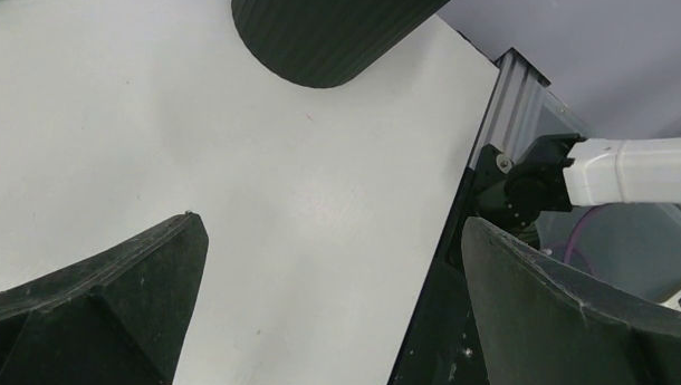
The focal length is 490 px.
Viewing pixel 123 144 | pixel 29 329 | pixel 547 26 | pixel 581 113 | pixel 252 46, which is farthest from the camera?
pixel 581 113

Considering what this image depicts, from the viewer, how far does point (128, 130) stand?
45.4 cm

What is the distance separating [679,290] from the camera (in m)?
0.755

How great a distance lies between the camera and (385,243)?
55.2 cm

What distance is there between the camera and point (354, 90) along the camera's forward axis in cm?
60.2

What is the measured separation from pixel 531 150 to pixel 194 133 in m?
0.372

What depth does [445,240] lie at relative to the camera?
596 mm

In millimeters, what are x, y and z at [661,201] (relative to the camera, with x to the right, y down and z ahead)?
(318, 9, 473)

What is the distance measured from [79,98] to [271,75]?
200 millimetres

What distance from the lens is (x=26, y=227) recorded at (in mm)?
392

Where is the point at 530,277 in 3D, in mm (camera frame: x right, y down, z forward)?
(37, 16, 93)

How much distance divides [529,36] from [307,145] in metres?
0.453

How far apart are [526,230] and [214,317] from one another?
1.411 ft

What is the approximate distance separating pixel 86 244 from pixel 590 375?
16.57 inches

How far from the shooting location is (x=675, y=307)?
2.404 feet

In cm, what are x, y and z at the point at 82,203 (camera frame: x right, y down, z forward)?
(-22.1, 0.9, 41.6)

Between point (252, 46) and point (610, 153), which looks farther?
point (252, 46)

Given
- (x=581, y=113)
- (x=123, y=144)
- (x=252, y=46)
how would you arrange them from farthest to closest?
1. (x=581, y=113)
2. (x=252, y=46)
3. (x=123, y=144)

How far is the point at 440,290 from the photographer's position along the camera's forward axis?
22.28 inches

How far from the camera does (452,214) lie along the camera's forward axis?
2.013ft

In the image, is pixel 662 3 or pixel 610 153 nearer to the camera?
pixel 610 153

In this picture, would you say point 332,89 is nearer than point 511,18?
Yes
